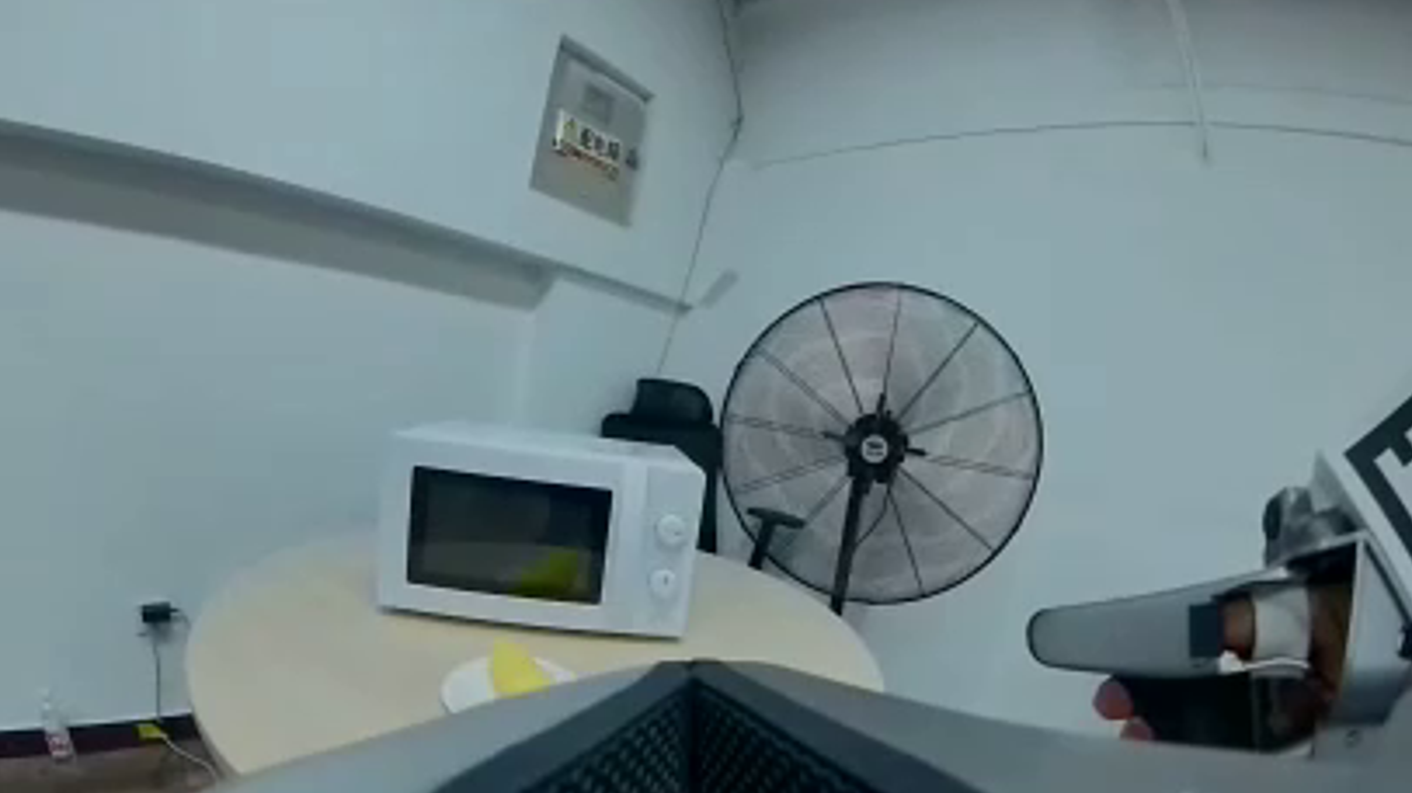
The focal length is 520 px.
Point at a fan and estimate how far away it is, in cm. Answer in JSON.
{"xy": [881, 419], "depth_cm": 123.1}
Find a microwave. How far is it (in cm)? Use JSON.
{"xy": [502, 523], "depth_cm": 68.2}
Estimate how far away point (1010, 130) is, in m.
1.469
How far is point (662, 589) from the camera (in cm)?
69.4
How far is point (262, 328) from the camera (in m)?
1.152
